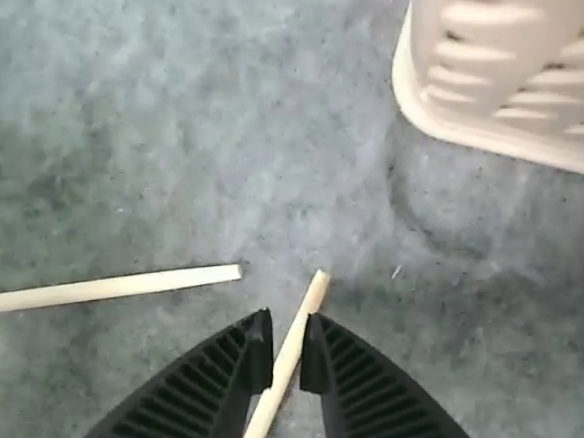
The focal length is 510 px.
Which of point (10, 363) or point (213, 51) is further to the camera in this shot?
point (10, 363)

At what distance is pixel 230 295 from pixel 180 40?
0.257 feet

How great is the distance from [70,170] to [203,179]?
0.150ft

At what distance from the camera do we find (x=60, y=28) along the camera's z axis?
0.16 metres

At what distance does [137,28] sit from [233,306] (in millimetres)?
89

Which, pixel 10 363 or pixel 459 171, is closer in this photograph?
pixel 459 171

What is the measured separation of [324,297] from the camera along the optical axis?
15.2 centimetres

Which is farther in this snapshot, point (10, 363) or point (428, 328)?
point (10, 363)

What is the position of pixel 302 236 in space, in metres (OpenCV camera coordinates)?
(0.003, 0.005, 0.151)

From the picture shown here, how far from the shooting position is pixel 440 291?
0.14 meters

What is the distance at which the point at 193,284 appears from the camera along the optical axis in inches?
6.33

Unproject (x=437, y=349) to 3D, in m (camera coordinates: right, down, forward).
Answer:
(0.042, 0.037, 0.147)

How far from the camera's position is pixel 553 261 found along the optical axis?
0.14m

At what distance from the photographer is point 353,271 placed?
0.15 meters

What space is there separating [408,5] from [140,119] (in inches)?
3.36

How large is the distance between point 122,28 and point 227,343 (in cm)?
10.3

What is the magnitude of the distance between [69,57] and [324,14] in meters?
0.08

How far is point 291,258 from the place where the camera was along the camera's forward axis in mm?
153

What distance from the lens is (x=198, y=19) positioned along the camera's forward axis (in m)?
0.15

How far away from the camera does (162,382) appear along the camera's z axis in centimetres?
9.3

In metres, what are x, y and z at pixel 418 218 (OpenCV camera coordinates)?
(0.035, 0.000, 0.143)
